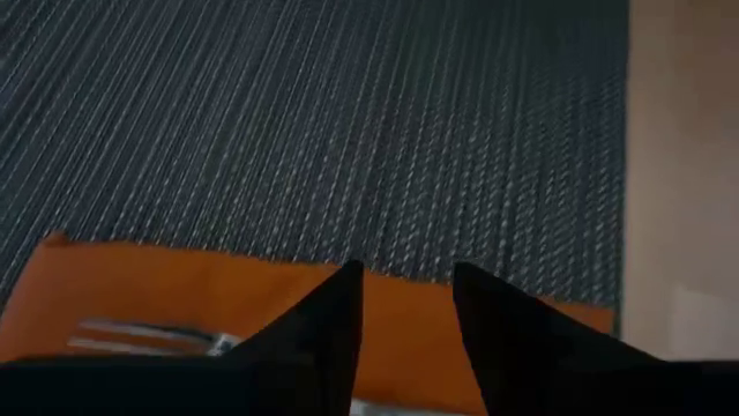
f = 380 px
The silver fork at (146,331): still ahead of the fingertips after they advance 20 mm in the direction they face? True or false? True.
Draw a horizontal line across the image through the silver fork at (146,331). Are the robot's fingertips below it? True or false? False.
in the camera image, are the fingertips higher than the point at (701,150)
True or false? False.
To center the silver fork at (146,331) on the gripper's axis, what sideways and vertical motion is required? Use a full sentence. In the plane at right angles to the fingers, the tool must move to align with the silver fork at (146,331) by 108 mm left and 48 mm down.
